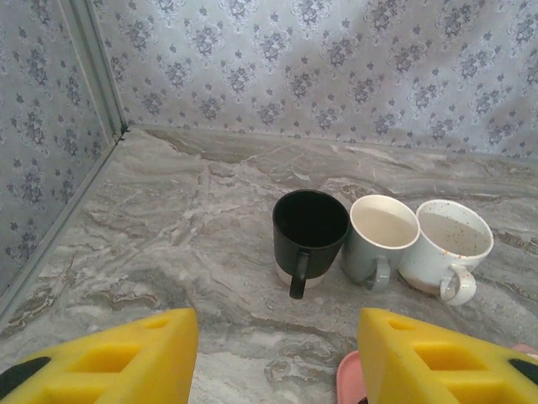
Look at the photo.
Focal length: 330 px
Question: Taking x as the pixel column, increasing rightward, which object would argmax over x return: the white speckled mug at [455, 241] or the black mug at [311, 220]?
Answer: the white speckled mug

Question: If a tool sits on the right side of the black mug at [311, 220] in the camera's view and pushes it sideways, will the black mug at [311, 220] move away from the gripper?
Answer: no

Question: Suppose the left side of the image were blacked out. Would the pale mug at [385, 226] be hidden?
Answer: no

Question: Measuring sideways from the white speckled mug at [455, 241], which edge of the frame, right or left, could a ruler reach only in the longest distance?
Answer: left

